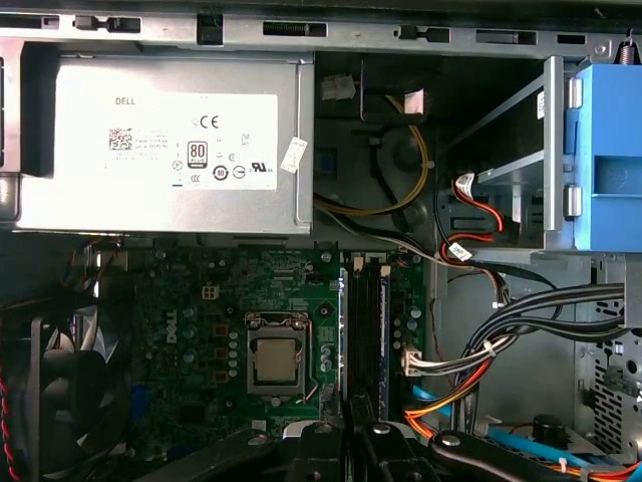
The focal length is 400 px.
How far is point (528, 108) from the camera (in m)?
0.203
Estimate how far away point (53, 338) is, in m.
0.192
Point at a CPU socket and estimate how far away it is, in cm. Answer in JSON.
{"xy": [277, 333], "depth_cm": 31.4}
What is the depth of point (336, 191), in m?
0.330
